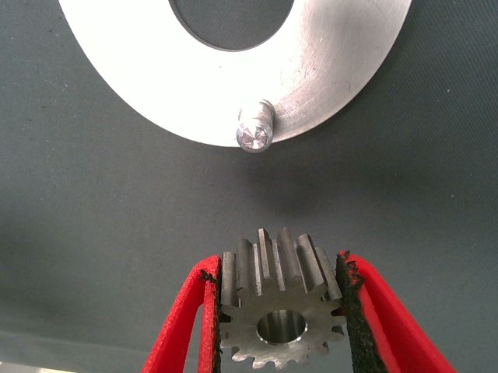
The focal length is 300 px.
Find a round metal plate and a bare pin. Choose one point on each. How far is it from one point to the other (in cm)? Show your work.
Round metal plate: pixel (156, 86), depth ≈ 12.3 cm
Bare pin: pixel (256, 132), depth ≈ 11.4 cm
Difference across the image ≈ 4.6 cm
Depth difference = 12.3 − 11.4 = 0.9 cm
Total distance = √(difference across the image² + depth difference²) = √(4.6² + 0.9²) = 4.7 cm
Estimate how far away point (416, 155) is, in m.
0.140
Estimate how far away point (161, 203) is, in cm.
16.3
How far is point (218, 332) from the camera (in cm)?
7.1
